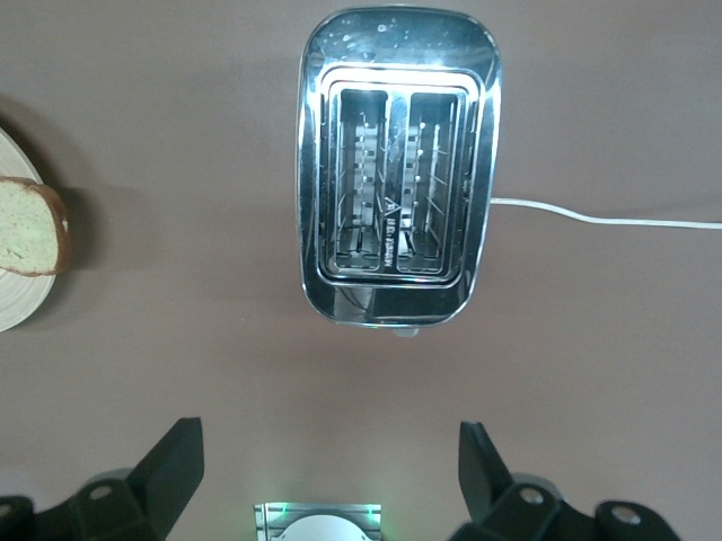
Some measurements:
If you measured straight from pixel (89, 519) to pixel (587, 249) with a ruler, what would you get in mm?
565
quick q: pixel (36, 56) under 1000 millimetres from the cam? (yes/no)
Yes.
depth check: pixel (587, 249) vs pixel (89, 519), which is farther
pixel (587, 249)
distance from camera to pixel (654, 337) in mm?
575
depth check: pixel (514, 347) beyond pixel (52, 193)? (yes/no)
Yes.
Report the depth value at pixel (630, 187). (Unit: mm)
517
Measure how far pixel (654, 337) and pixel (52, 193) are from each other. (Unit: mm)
754
